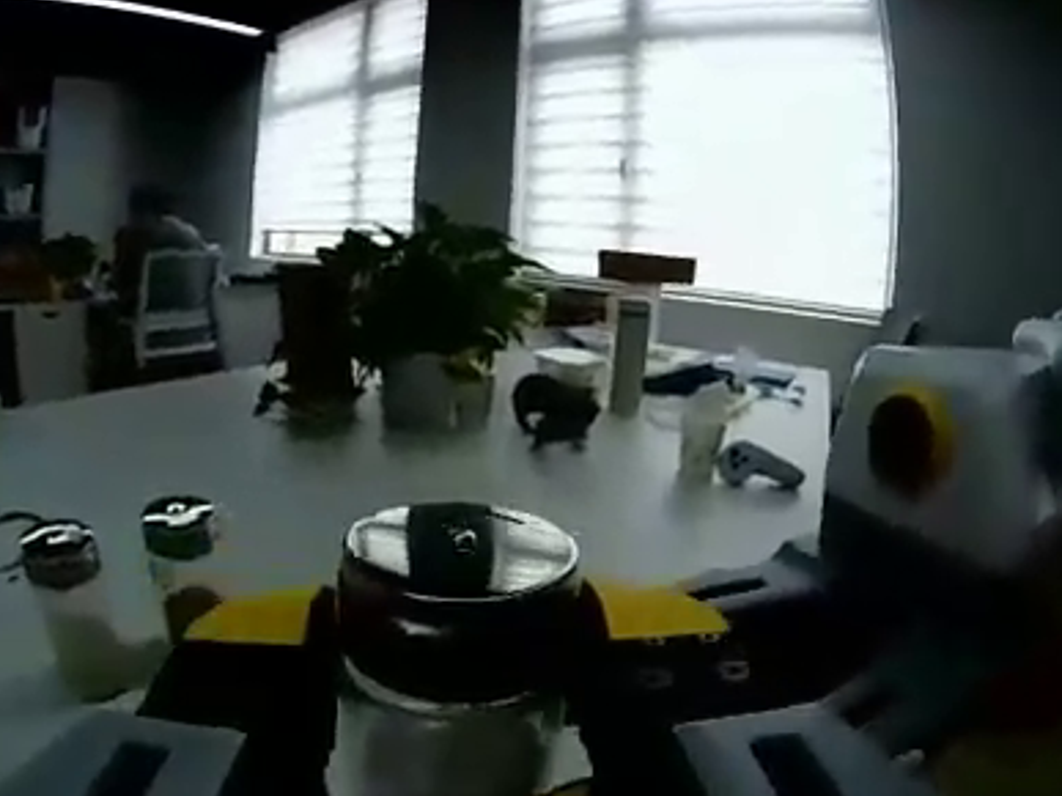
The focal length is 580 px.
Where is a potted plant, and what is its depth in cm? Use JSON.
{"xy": [437, 289], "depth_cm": 92.5}
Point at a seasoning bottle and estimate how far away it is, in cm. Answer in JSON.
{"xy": [61, 555], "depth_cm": 26.8}
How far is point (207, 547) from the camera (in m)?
0.341
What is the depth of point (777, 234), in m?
1.992
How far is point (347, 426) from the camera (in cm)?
93.3
